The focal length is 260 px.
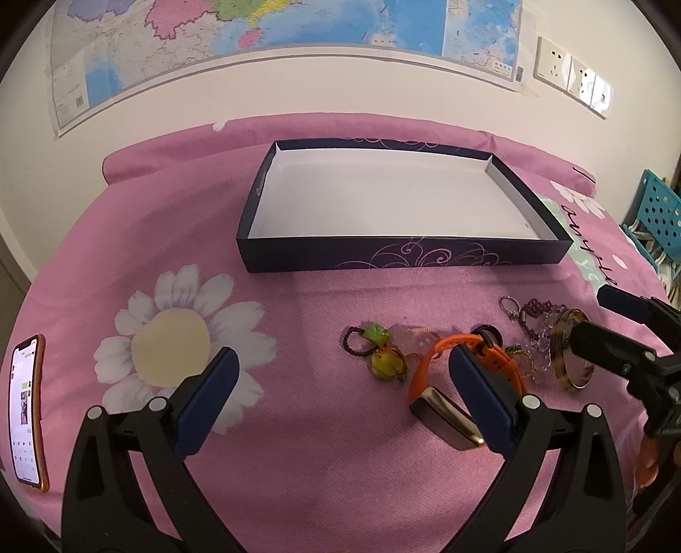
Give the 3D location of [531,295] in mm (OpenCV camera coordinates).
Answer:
(155, 17, 175)

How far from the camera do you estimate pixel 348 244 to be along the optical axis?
16.7cm

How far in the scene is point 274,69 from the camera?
0.916ft

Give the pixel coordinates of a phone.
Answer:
(28, 408)

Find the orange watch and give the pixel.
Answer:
(430, 378)

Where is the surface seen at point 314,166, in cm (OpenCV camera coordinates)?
(-3.3, -12.5, 28.5)

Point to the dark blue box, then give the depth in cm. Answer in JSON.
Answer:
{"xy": [400, 255], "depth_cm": 17.7}

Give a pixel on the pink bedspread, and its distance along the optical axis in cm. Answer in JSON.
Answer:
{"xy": [297, 306], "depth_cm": 16.4}

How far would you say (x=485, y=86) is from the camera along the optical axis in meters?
0.29

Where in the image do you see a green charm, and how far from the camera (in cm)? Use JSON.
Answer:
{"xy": [367, 335], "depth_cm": 14.6}

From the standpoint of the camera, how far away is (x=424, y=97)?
0.32 metres

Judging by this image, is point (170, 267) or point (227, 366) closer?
point (227, 366)

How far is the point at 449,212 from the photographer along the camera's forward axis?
239 mm

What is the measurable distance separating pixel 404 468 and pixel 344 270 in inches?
5.25

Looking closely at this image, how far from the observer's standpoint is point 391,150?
0.29m

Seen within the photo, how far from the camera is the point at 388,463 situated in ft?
0.34

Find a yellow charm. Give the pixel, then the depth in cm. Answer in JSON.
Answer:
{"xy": [385, 365], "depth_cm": 13.3}

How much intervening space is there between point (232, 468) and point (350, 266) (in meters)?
0.15

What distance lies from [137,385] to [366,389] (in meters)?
0.14

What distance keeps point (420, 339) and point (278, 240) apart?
0.11 metres

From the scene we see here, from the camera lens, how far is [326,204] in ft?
0.77

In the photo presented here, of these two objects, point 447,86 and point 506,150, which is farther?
point 506,150

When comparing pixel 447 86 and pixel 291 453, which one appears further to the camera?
pixel 447 86
